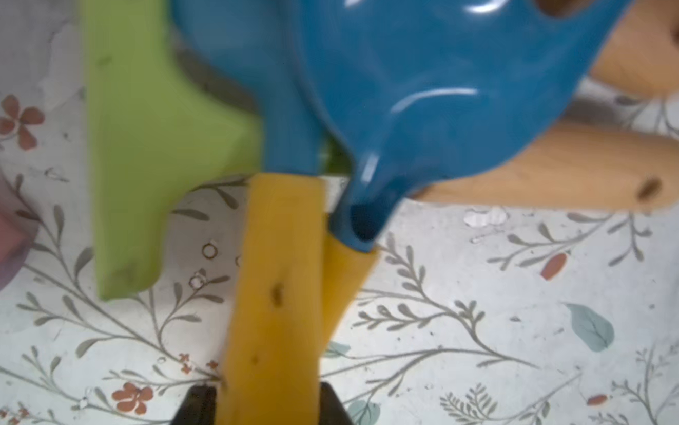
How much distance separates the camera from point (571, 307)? Roughly 14.6 centimeters.
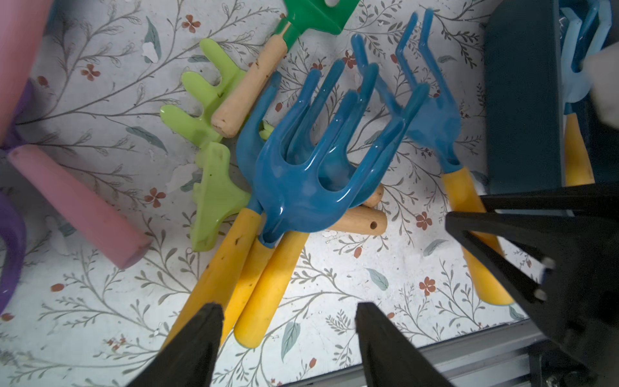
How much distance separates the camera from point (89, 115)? Roughly 16.8 centimeters.
